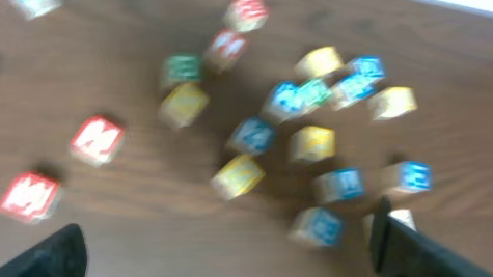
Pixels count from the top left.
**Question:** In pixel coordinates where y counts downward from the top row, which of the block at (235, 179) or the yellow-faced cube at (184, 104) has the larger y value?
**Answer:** the block

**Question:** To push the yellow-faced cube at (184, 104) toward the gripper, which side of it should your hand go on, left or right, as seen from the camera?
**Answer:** left

